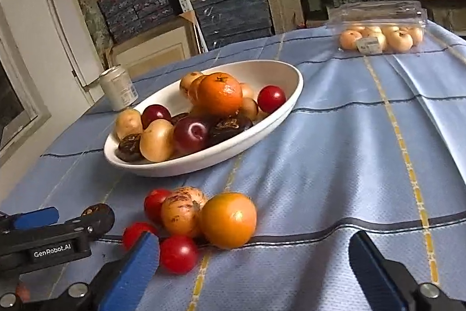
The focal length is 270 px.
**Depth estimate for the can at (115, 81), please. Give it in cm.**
48.7

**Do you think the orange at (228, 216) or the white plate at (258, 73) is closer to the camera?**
orange

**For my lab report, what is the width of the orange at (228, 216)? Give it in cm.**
3.7

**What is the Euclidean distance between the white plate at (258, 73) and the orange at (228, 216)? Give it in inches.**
10.6

